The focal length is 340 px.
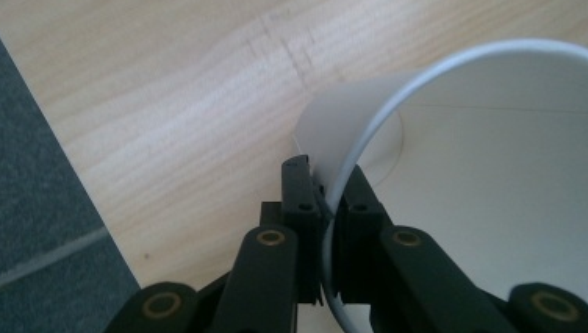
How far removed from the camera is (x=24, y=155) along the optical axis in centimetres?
80.9

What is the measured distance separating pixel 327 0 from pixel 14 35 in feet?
0.608

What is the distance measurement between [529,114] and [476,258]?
0.230 ft

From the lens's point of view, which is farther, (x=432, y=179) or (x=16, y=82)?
(x=16, y=82)

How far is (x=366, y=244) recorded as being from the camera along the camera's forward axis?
0.080 metres

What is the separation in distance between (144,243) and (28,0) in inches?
6.20

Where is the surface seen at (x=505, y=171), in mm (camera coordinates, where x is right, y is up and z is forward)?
(94, -2, 153)

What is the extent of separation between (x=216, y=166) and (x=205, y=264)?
0.201ft

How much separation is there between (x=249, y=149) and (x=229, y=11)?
0.083 m

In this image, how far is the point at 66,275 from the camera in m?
0.850

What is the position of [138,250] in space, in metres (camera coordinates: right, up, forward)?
(-0.095, -0.052, 0.204)

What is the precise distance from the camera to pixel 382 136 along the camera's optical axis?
0.211 m

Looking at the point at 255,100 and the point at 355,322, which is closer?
the point at 355,322

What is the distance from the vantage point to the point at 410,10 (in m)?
0.208

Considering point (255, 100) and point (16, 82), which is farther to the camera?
point (16, 82)

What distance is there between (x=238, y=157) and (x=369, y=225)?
5.40 inches

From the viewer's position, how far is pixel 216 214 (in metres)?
0.206

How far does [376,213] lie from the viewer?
0.258 feet

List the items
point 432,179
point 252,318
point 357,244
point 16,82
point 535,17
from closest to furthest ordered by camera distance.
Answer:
point 252,318 < point 357,244 < point 432,179 < point 535,17 < point 16,82

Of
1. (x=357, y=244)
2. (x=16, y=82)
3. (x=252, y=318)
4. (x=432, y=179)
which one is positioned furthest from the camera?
(x=16, y=82)

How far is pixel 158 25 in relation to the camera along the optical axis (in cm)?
19.7

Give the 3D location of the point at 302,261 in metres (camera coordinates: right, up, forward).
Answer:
(0.002, -0.023, 0.080)

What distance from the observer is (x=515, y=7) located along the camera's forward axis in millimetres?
213
